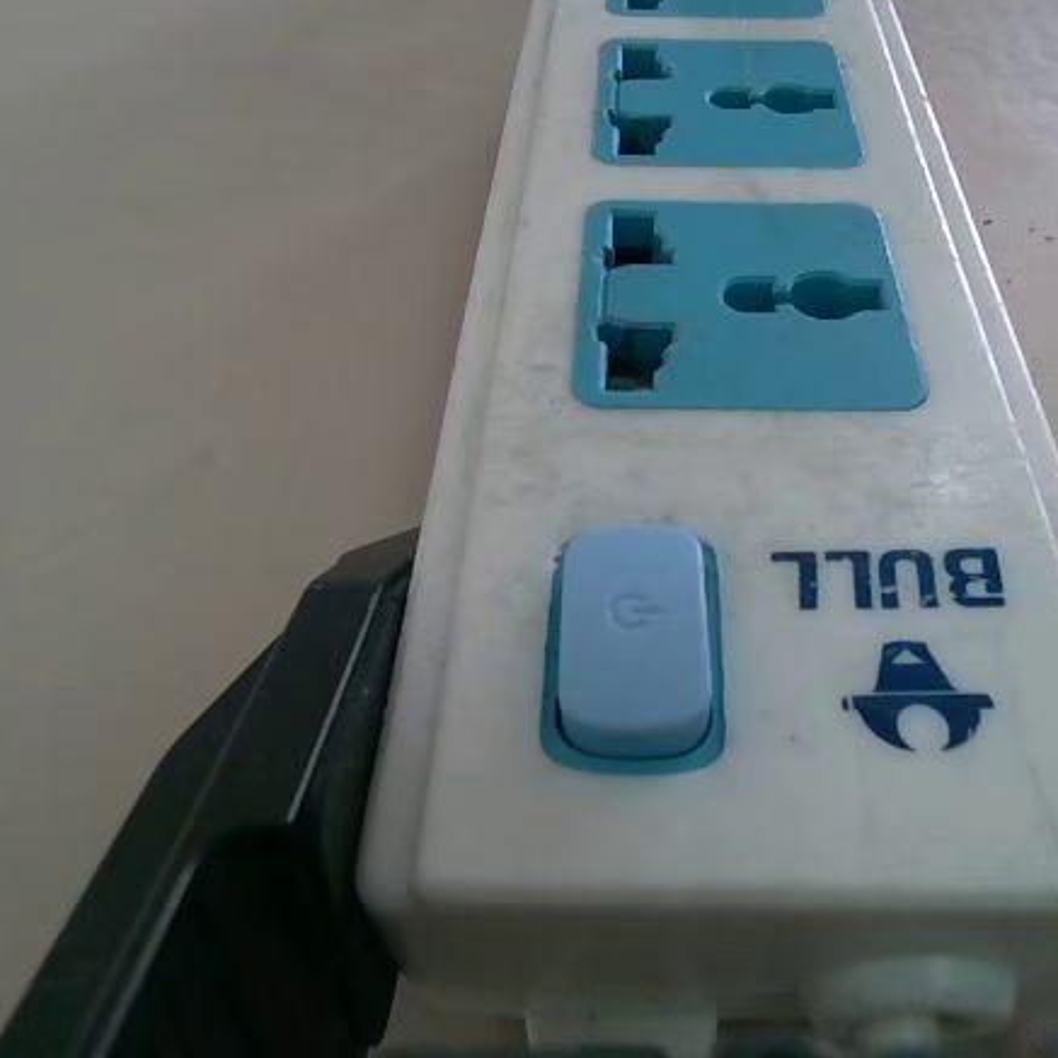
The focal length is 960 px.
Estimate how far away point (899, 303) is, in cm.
9.5
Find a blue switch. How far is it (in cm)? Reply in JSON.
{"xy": [630, 700], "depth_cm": 6.5}
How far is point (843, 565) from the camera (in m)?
0.07
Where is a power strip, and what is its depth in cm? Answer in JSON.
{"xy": [771, 729], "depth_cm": 6.6}
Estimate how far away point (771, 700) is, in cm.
6.8
